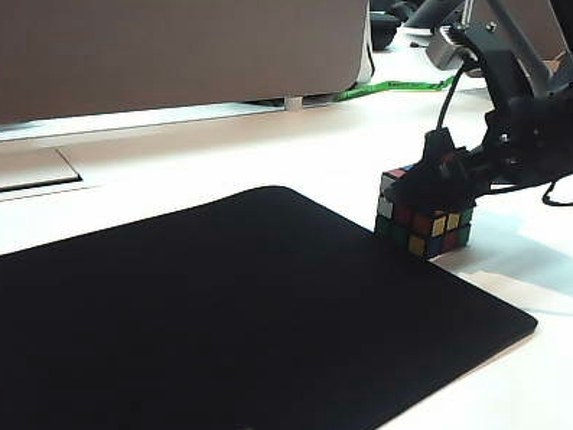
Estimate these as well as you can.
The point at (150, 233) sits 528 millimetres from the camera.
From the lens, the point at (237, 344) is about 400 millimetres away.
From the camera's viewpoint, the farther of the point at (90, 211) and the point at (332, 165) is the point at (332, 165).
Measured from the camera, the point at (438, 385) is 373 millimetres away.
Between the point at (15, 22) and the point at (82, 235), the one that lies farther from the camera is the point at (15, 22).
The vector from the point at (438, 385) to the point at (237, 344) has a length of 122 millimetres.
